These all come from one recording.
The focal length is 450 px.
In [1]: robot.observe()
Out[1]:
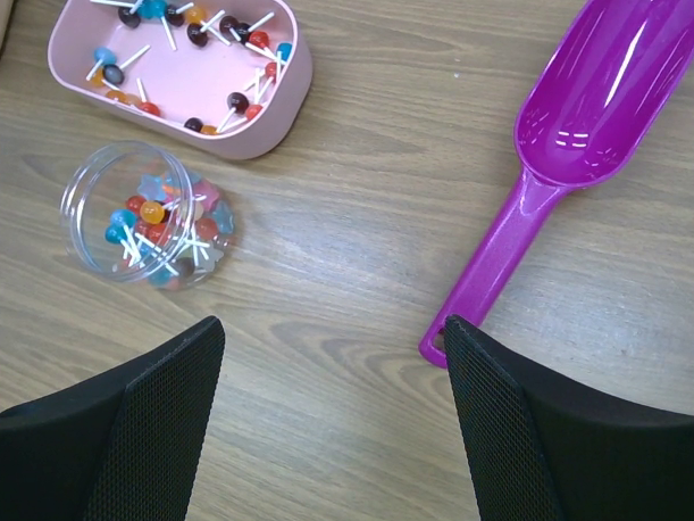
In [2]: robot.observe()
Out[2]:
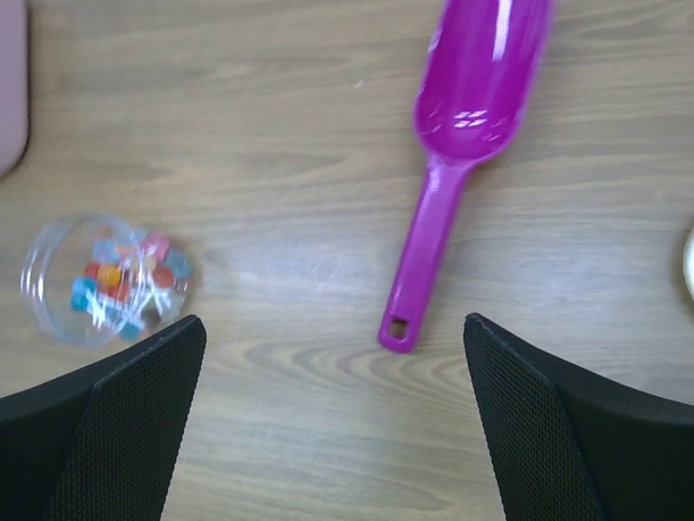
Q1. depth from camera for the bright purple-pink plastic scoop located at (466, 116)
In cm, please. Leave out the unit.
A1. 26.8

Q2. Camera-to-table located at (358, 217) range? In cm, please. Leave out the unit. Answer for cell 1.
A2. 28.6

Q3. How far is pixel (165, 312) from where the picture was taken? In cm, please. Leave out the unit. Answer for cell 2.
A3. 30.3

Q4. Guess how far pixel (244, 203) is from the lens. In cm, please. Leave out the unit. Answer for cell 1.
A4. 30.8

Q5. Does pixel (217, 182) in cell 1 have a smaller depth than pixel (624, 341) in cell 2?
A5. nope

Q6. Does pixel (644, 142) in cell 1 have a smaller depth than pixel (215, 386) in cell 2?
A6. yep

